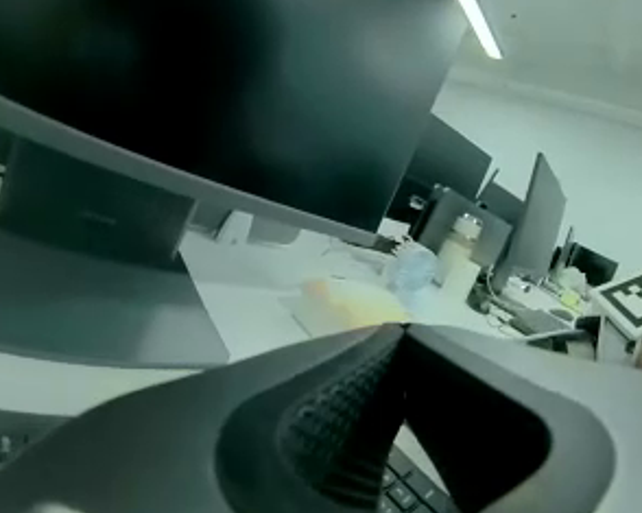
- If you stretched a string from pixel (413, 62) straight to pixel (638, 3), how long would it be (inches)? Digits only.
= 136.9
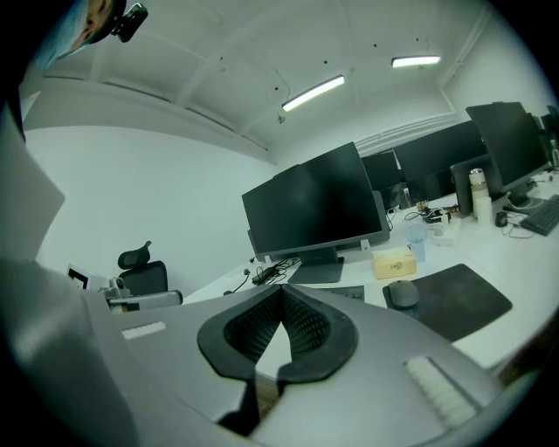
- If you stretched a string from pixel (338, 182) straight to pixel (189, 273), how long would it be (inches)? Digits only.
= 66.8
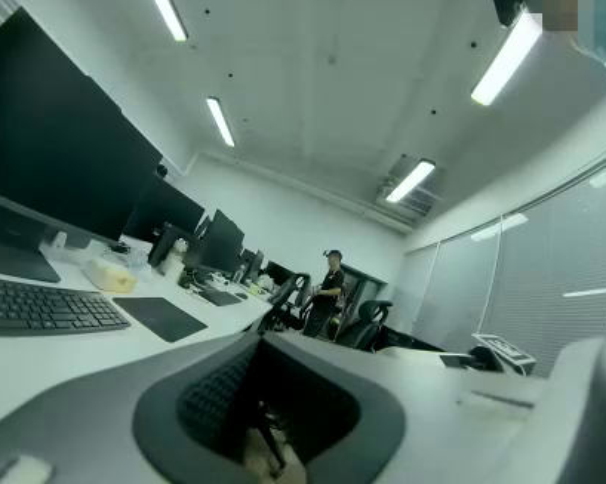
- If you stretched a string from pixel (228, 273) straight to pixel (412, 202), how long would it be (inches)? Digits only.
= 153.6
